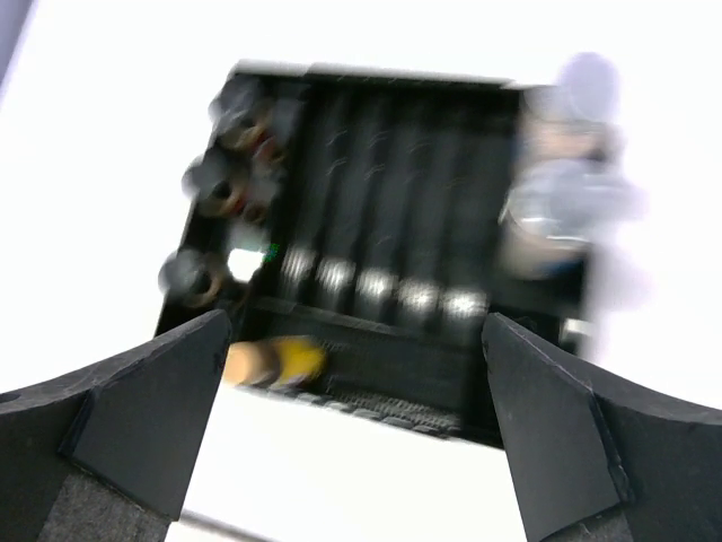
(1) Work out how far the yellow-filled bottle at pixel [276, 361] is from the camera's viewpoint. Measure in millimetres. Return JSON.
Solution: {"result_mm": 333}
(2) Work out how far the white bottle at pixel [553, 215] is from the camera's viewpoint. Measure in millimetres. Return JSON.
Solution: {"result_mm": 282}
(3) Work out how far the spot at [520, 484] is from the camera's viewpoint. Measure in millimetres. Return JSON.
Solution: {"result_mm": 112}
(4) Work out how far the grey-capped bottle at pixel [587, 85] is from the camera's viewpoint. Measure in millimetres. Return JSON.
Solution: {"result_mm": 292}
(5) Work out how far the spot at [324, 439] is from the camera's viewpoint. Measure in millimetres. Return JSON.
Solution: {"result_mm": 430}
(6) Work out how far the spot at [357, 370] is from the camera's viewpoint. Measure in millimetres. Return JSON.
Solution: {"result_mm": 429}
